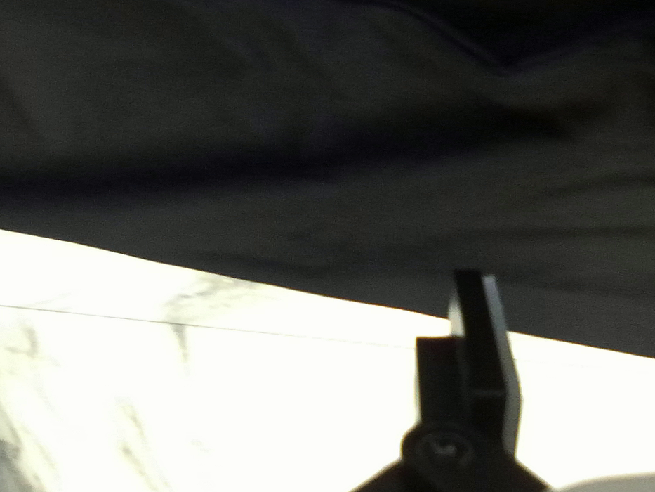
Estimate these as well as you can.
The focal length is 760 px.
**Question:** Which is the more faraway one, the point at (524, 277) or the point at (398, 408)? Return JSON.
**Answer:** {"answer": "point at (398, 408)"}

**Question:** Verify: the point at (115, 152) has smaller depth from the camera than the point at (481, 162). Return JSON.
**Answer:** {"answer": false}

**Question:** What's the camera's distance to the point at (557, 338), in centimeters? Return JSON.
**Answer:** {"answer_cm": 23.8}

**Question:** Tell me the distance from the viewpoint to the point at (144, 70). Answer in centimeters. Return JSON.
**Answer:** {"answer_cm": 25.8}

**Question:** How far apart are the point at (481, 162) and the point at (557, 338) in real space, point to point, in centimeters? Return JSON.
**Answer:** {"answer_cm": 6.4}

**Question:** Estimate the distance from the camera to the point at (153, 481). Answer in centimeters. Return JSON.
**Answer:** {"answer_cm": 35.9}

